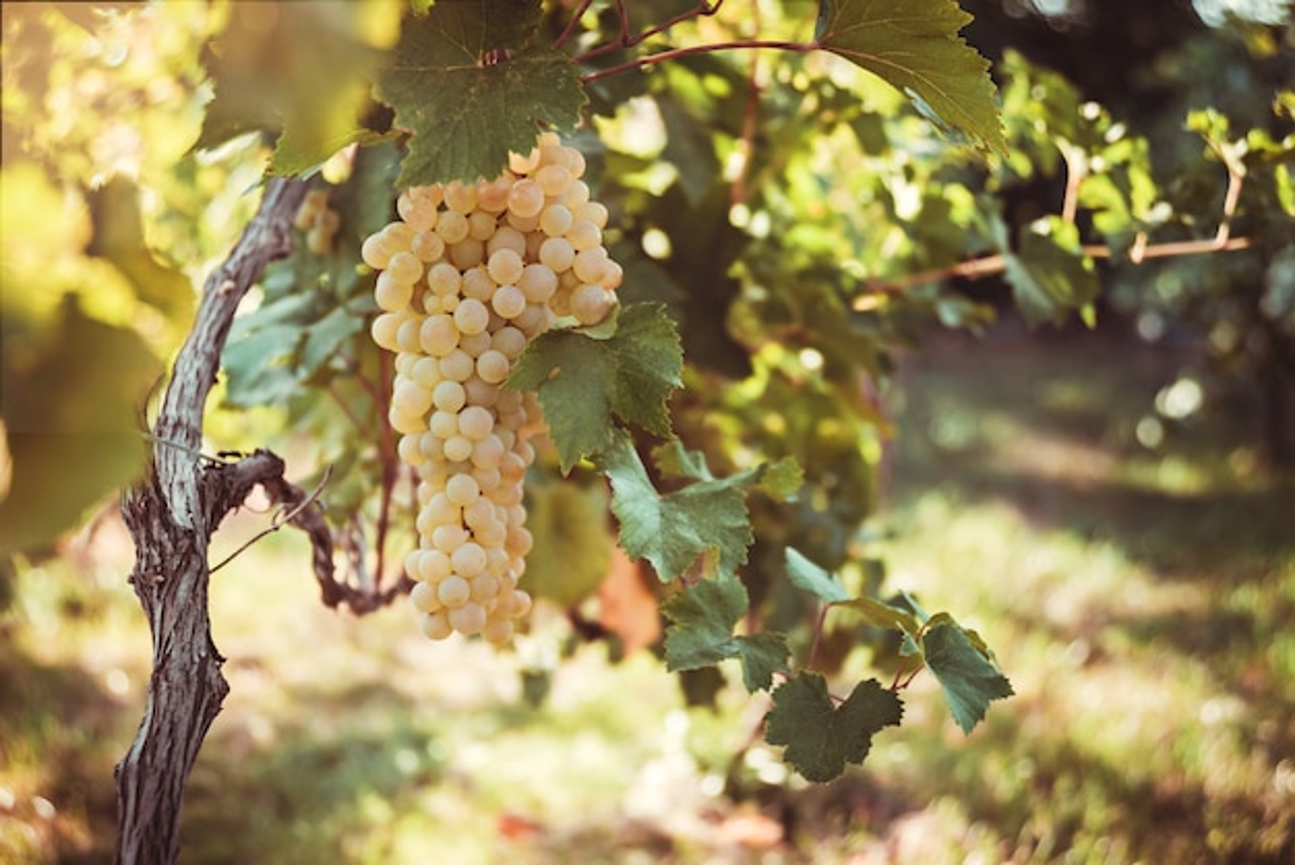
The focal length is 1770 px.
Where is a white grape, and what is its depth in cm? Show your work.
Pixel: (468, 356)
Endpoints: (443, 638), (514, 154)
Span in pixels = √((514 - 443)² + (638 - 154)²) = 489 px
Actual span ≈ 24.0 cm
Distance from the camera = focal length · actual span / span in pixels = 1770 · 24.0 / 489 = 86.9 cm
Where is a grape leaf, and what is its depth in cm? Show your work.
Pixel: (603, 379)
Endpoints: (545, 408), (677, 342)
Span in pixels = √((677 - 545)² + (408 - 342)²) = 148 px
Actual span ≈ 6.9 cm
Distance from the camera = focal length · actual span / span in pixels = 1770 · 6.9 / 148 = 82.5 cm
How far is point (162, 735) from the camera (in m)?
0.849
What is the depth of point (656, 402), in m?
0.824
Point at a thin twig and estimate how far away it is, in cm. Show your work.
Pixel: (1002, 265)
Endpoints: (865, 286), (1254, 241)
Span in pixels = √((1254 - 865)² + (286 - 241)²) = 392 px
Actual span ≈ 27.0 cm
Distance from the camera = focal length · actual span / span in pixels = 1770 · 27.0 / 392 = 121.9 cm
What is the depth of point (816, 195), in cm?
140.8
